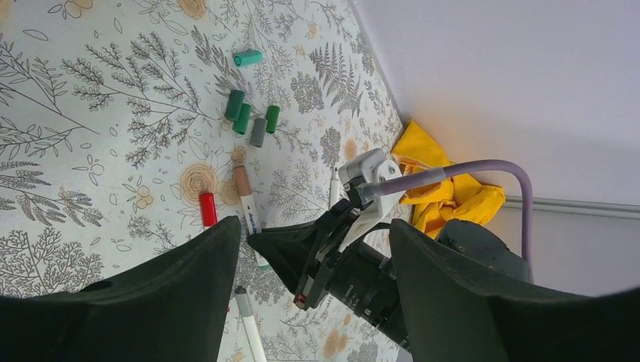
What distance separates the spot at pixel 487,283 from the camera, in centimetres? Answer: 7.6 cm.
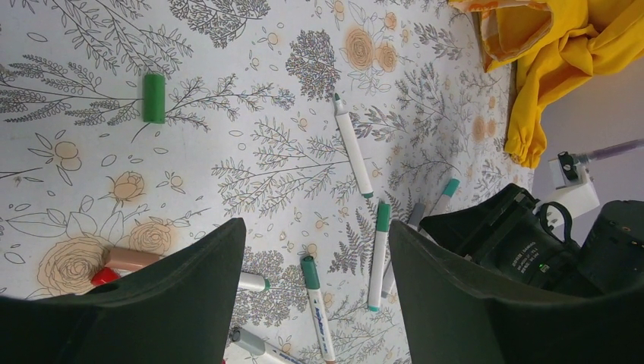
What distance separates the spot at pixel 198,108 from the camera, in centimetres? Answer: 23.2 cm.
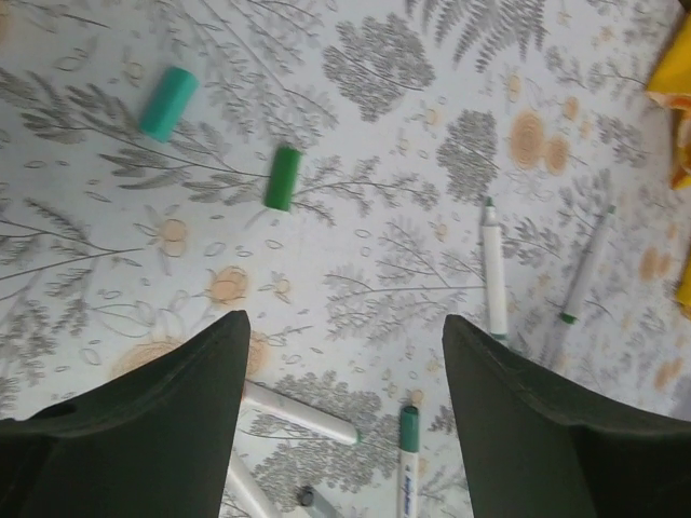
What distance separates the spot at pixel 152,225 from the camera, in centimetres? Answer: 20.6 cm.
